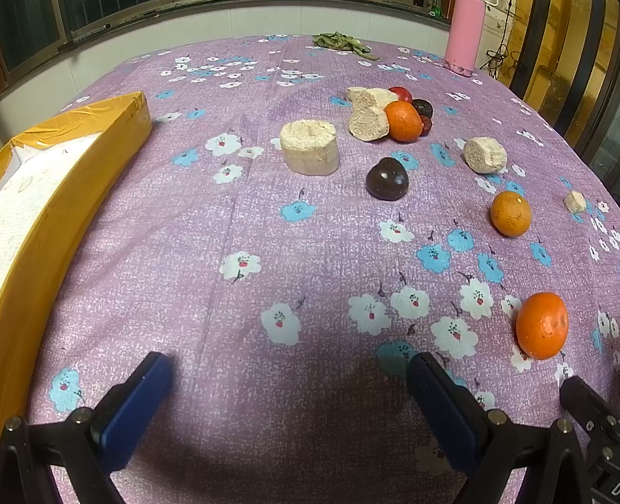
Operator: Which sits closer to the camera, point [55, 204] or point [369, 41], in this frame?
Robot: point [55, 204]
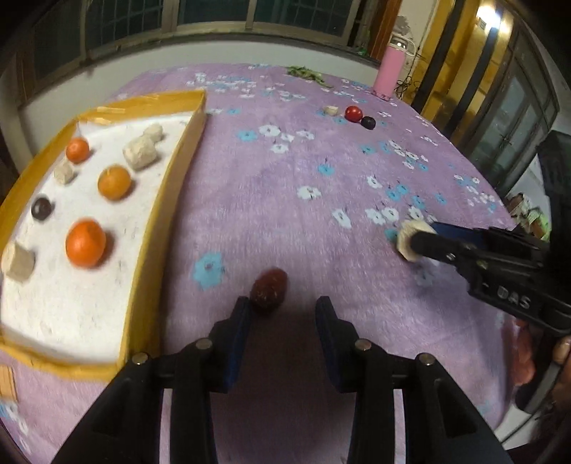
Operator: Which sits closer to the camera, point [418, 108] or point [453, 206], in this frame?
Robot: point [453, 206]
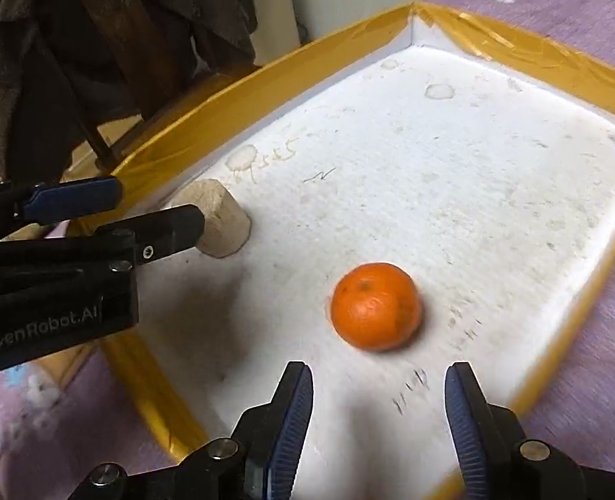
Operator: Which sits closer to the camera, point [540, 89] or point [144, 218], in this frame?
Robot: point [144, 218]
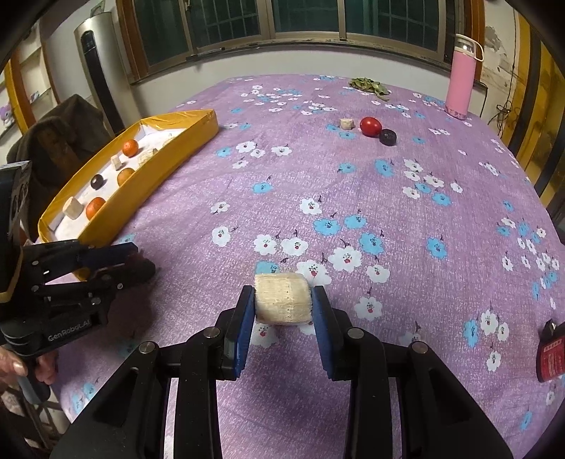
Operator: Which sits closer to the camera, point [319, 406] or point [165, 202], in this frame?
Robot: point [319, 406]
